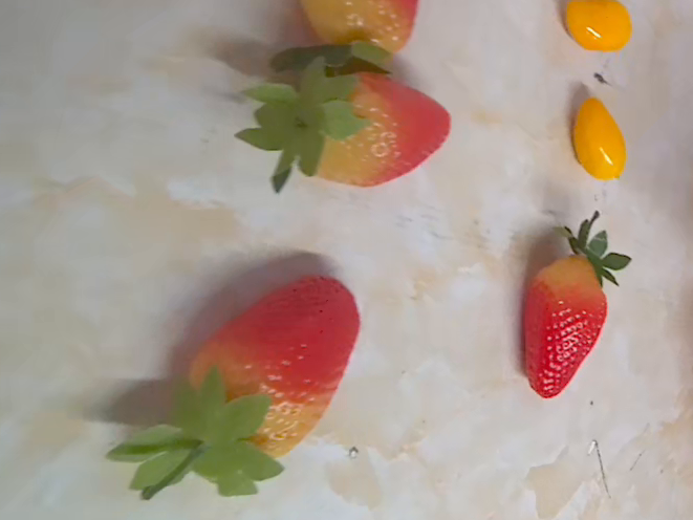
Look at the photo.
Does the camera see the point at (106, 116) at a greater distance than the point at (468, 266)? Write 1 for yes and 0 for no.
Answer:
0
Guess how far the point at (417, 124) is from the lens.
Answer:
Around 0.239 meters
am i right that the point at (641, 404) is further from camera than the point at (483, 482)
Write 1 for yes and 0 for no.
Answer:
1
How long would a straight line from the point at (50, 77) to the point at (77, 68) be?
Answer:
Around 0.007 meters
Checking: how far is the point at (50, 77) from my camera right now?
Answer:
Around 0.216 meters
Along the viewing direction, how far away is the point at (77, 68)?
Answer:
Around 0.219 meters
